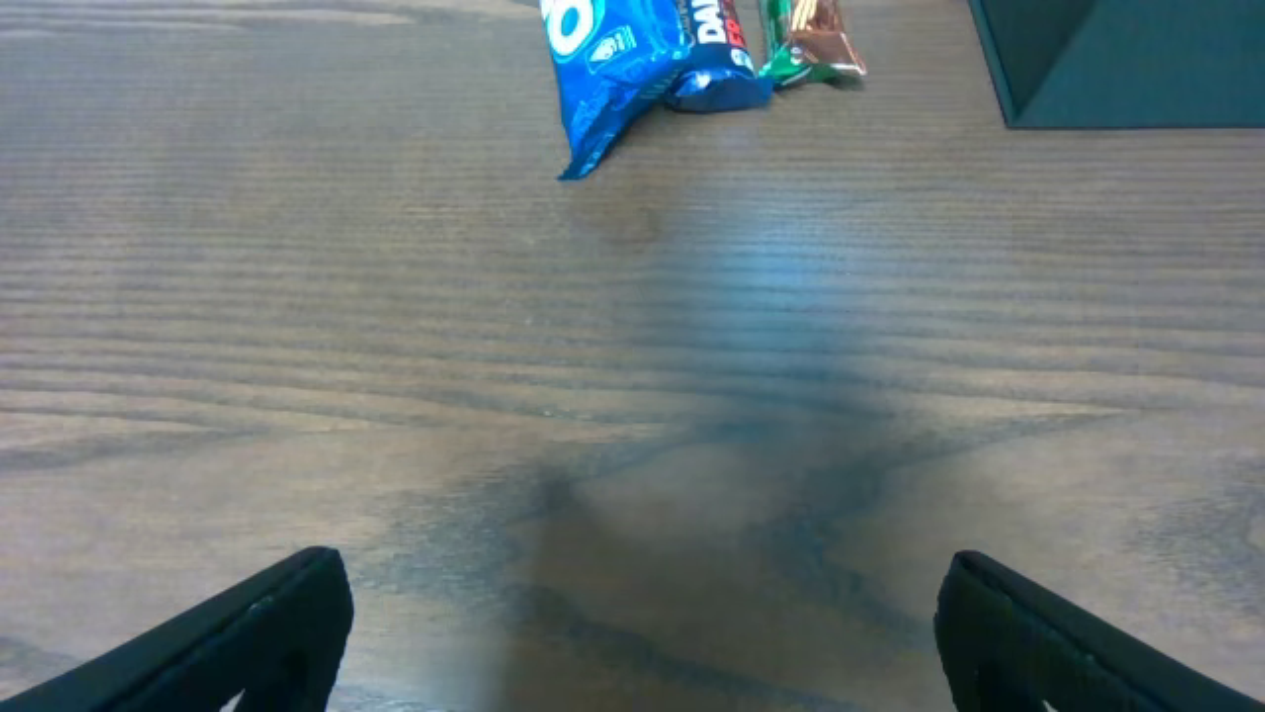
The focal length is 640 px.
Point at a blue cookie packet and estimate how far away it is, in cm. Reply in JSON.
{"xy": [617, 38], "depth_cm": 19.7}
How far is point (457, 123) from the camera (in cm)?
24.0
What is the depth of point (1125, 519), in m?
0.169
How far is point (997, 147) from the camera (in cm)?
22.5
